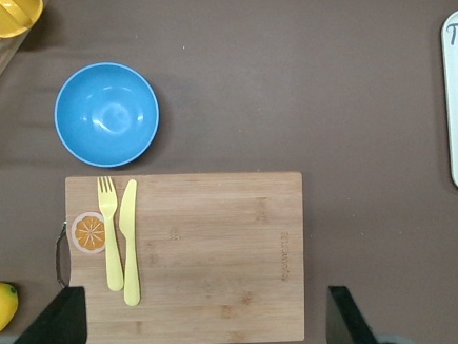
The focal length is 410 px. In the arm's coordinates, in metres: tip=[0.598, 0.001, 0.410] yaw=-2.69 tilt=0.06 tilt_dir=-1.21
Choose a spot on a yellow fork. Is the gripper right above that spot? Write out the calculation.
Yellow fork: at (106, 189)
Where the gripper would land: (224, 176)
Gap right in the image ≈ -0.163 m
Gap up in the image ≈ -0.015 m
Image right, in the arm's axes = (cos(yaw), sin(yaw)) = (cos(-2.69), sin(-2.69)) = (-0.900, -0.436)
Image up, in the arm's axes = (-sin(yaw), cos(yaw)) = (0.436, -0.900)
Move = gap right * image right + gap up * image up = -0.163 * (-0.900, -0.436) + (-0.015) * (0.436, -0.900) = (0.140, 0.085) m
Target = tip + move = (0.598, 0.001) + (0.140, 0.085) = (0.738, 0.086) m
Length of the move = sqrt(0.140^2 + 0.085^2) = 0.164 m
Lined up (within 0.02 m)? 0.164 >= 0.02, so no
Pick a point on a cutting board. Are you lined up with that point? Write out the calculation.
Cutting board: at (219, 235)
Where the gripper would land: (224, 176)
Gap right in the image ≈ -0.009 m
Gap up in the image ≈ -0.082 m
Image right, in the arm's axes = (cos(yaw), sin(yaw)) = (cos(-2.69), sin(-2.69)) = (-0.900, -0.436)
Image up, in the arm's axes = (-sin(yaw), cos(yaw)) = (0.436, -0.900)
Move = gap right * image right + gap up * image up = -0.009 * (-0.900, -0.436) + (-0.082) * (0.436, -0.900) = (-0.028, 0.078) m
Target = tip + move = (0.598, 0.001) + (-0.028, 0.078) = (0.570, 0.079) m
Length of the move = sqrt((-0.028)^2 + 0.078^2) = 0.083 m
Lined up (within 0.02 m)? 0.083 >= 0.02, so no
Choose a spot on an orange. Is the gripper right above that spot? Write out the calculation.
Orange: at (87, 231)
Where the gripper would land: (224, 176)
Gap right in the image ≈ -0.191 m
Gap up in the image ≈ -0.073 m
Image right, in the arm's axes = (cos(yaw), sin(yaw)) = (cos(-2.69), sin(-2.69)) = (-0.900, -0.436)
Image up, in the arm's axes = (-sin(yaw), cos(yaw)) = (0.436, -0.900)
Move = gap right * image right + gap up * image up = -0.191 * (-0.900, -0.436) + (-0.073) * (0.436, -0.900) = (0.140, 0.149) m
Target = tip + move = (0.598, 0.001) + (0.140, 0.149) = (0.738, 0.150) m
Length of the move = sqrt(0.140^2 + 0.149^2) = 0.204 m
Lined up (within 0.02 m)? 0.204 >= 0.02, so no
